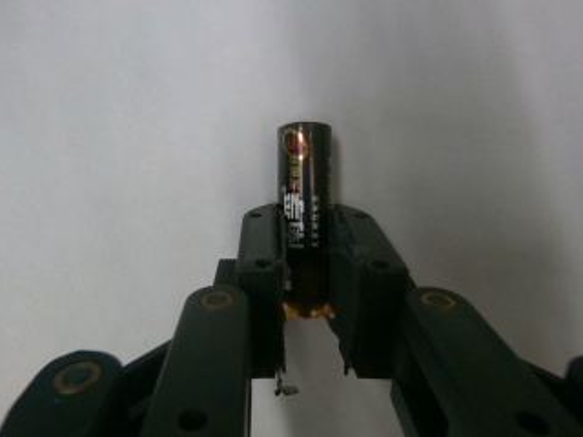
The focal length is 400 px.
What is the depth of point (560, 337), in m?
0.113
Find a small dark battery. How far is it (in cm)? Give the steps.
Location: (301, 137)
Opposite edges: (304, 122), (304, 315)
Span in the image = 315 - 122 = 193 px
Actual span ≈ 4.4 cm
Distance from the camera = focal length * actual span / span in the image = 400 * 4.4 / 193 = 9.1 cm
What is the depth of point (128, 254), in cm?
11.4
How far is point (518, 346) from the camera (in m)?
0.114
